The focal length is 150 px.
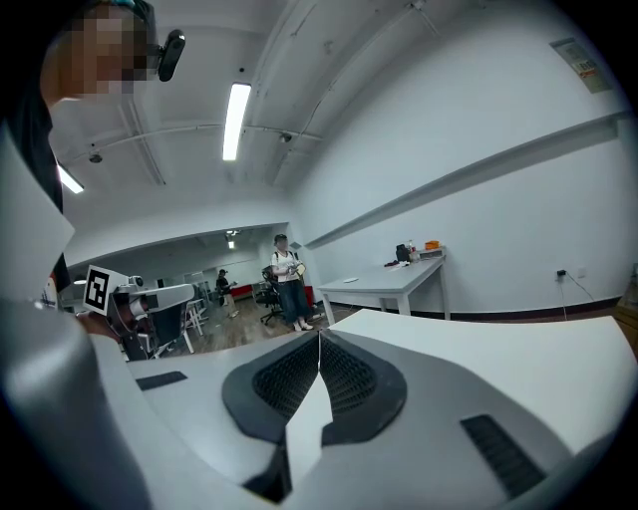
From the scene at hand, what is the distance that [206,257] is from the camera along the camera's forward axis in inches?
222.88

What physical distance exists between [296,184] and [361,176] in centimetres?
190.5

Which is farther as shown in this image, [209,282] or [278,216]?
[209,282]

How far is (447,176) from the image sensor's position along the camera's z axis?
1.087 m

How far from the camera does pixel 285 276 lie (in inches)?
86.46

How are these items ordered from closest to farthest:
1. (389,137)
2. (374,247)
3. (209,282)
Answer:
(389,137) < (374,247) < (209,282)

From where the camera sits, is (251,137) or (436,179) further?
(251,137)

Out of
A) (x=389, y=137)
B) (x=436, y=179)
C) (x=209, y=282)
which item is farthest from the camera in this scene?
(x=209, y=282)

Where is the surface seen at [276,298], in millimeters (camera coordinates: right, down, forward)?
(-929, 968, 3158)

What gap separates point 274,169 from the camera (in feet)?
10.382

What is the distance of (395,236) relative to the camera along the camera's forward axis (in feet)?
5.855

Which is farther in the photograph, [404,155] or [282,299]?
[282,299]

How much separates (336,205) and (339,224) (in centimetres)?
32.0

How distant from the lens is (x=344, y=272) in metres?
2.756

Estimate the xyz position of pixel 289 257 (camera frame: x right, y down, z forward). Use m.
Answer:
(-0.454, 0.050, 2.287)

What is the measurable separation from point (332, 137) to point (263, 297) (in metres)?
3.436

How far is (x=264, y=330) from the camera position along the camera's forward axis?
2.708 meters

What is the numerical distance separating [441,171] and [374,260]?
1.414 meters

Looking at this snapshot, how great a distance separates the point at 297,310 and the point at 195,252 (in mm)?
6067

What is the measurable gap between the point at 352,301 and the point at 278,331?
148.4cm

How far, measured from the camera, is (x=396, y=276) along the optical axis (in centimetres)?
110.9

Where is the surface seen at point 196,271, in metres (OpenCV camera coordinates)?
(-5.255, 0.741, 5.414)

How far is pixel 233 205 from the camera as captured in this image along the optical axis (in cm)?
298.7
